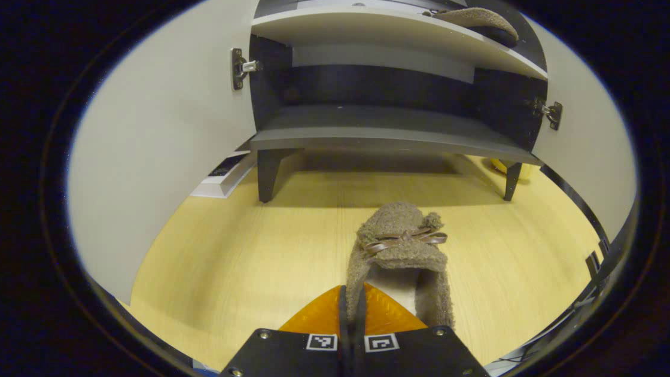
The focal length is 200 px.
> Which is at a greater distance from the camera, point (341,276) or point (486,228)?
Point (486,228).
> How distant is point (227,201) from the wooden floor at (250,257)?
14.4 cm.
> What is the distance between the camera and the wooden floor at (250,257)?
21.4 cm.
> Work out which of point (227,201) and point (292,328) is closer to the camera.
Point (292,328).
